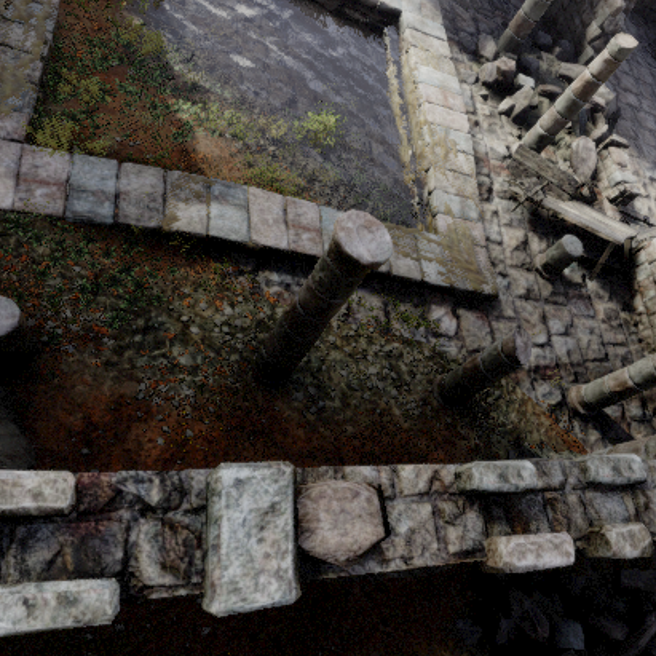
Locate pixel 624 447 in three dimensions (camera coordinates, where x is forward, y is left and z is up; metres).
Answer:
(6.57, -4.09, -1.66)

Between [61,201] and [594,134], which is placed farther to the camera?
[594,134]

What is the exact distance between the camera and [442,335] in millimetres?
10169

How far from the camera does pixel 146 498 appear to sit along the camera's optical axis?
115 inches

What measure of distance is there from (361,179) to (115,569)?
1023 cm

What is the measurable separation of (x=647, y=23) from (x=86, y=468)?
83.8ft

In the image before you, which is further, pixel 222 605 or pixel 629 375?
pixel 629 375

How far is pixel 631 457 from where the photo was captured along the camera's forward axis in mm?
4160

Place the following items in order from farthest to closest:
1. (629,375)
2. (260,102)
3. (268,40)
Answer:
(268,40) → (260,102) → (629,375)

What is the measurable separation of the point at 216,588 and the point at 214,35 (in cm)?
1227

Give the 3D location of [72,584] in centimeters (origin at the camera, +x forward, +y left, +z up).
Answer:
(248, 125, -127)

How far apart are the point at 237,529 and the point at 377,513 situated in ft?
3.15

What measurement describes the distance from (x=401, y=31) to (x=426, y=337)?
8.93 meters

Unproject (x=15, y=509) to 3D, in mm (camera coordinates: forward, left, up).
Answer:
(2574, 1545, -920)

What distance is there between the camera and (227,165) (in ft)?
33.9

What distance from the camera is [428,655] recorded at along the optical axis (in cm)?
678

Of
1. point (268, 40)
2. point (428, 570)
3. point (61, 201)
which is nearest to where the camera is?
point (428, 570)

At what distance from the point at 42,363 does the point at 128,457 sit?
1.68 meters

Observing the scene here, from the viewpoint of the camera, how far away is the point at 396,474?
3.50 m

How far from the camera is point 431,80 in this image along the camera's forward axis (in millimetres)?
13281

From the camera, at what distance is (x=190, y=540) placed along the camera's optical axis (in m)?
2.89

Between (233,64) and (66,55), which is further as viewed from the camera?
(233,64)

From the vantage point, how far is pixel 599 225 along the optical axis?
12.3m
